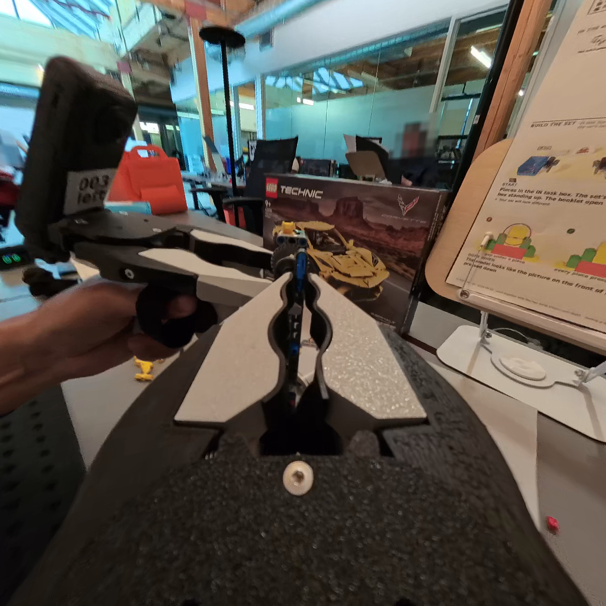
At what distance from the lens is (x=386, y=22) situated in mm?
3230

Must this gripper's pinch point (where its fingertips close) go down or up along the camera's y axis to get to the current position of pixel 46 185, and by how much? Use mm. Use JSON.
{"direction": "up", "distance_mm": 54}

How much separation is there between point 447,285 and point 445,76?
400.0cm

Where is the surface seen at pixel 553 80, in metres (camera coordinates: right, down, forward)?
(0.326, -0.290, 0.331)

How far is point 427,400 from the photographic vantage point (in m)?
0.068

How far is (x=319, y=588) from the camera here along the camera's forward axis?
38 millimetres

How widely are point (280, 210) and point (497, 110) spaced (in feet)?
7.499

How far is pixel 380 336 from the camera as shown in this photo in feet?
0.297

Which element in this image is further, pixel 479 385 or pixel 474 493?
pixel 479 385

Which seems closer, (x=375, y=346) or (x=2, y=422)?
(x=375, y=346)

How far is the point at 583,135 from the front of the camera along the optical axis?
0.307 meters

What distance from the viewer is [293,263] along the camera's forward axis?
0.172m

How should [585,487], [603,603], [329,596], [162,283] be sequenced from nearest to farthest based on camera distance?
[329,596], [162,283], [603,603], [585,487]

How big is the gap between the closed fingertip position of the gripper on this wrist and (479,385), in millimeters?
387

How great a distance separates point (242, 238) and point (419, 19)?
13.061ft

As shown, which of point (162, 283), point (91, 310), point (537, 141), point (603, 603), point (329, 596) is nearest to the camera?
point (329, 596)

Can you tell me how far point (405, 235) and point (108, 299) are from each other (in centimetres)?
39.1

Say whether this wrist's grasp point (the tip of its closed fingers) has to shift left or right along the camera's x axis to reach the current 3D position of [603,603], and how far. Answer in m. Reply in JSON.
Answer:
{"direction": "right", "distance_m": 0.234}

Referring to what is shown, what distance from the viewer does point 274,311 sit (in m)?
0.102

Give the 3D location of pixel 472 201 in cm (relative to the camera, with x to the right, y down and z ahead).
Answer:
(25.4, -15.2, 38.0)

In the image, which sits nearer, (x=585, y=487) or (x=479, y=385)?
(x=585, y=487)

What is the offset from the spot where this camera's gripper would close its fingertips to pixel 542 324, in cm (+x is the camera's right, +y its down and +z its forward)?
(28.9, 4.1, 15.4)

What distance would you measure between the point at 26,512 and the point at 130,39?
7.394 m

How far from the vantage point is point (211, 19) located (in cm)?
405.1

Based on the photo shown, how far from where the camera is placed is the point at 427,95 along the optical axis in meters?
3.241

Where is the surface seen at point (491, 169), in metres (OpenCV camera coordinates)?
(0.273, -0.192, 0.367)

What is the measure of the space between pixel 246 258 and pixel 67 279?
60.4cm
